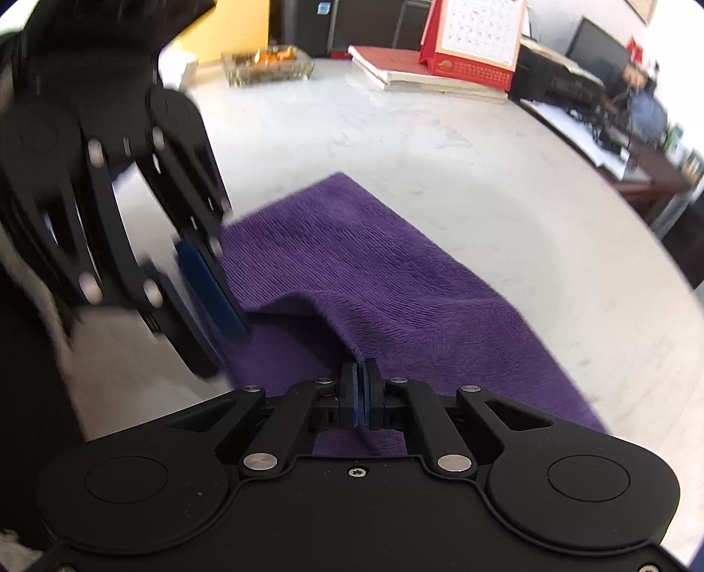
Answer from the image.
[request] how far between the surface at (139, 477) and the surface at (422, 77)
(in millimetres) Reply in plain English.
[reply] 561 millimeters or so.
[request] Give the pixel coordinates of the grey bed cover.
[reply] This image doesn't seem to have a grey bed cover in it.
